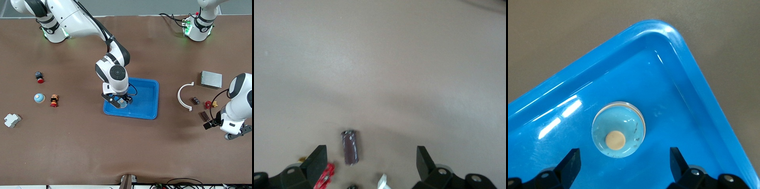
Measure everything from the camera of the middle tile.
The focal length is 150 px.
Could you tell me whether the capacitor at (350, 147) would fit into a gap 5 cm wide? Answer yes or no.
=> yes
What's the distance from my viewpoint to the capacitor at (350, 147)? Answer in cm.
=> approximately 29.5 cm
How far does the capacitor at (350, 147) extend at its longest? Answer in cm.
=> approximately 6.7 cm
